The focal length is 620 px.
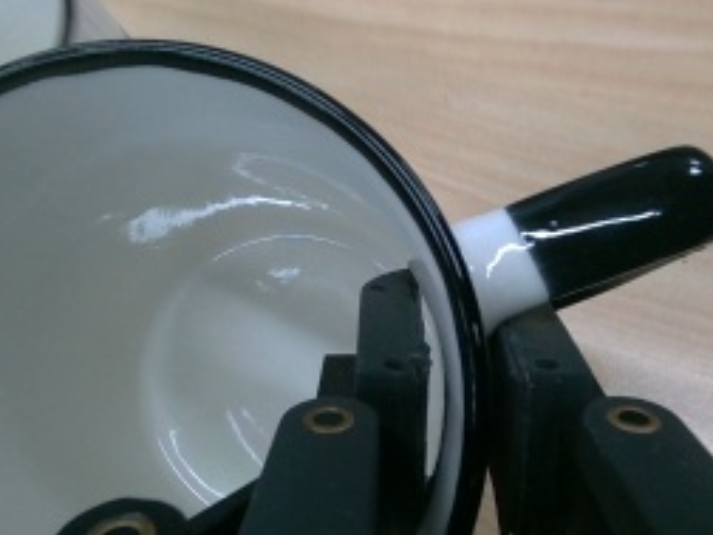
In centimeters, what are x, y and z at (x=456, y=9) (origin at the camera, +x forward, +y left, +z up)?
(22.9, -3.8, 9.6)

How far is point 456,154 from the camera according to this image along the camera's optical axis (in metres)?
0.206

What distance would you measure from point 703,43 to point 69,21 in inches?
7.27

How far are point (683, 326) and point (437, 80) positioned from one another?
11.7 cm

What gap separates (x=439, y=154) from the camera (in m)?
0.209

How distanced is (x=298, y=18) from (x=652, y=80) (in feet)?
0.449

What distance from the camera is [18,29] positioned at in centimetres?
15.6

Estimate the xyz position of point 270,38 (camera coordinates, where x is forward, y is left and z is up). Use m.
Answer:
(0.251, 0.034, 0.092)

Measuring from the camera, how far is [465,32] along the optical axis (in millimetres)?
224

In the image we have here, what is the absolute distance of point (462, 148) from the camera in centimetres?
20.7

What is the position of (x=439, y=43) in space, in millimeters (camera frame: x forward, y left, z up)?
(225, -31, 82)

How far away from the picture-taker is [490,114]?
208 millimetres

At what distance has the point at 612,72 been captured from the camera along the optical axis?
0.200m

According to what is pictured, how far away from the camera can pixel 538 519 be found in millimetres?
69

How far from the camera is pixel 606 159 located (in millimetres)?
190

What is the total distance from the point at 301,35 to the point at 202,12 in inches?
2.03

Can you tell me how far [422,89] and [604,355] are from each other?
4.41 inches
